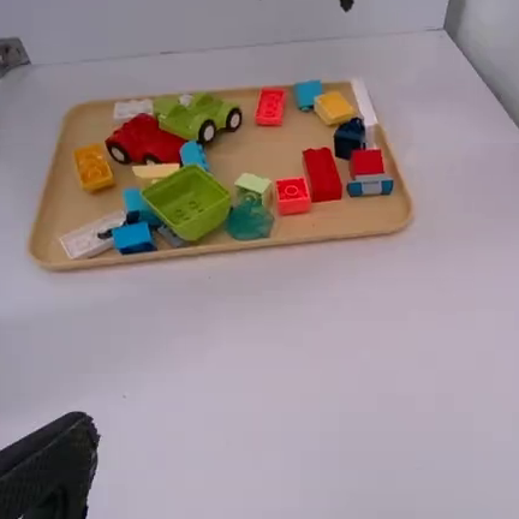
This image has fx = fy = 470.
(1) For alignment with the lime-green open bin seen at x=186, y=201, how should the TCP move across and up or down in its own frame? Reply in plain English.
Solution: To line the gripper up with the lime-green open bin seen at x=186, y=201 in its own frame, it should move 0.137 meters to the left and 0.076 meters down.
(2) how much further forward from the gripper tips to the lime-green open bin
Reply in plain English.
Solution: The approach-axis offset between the TCP and the lime-green open bin is 0.380 meters.
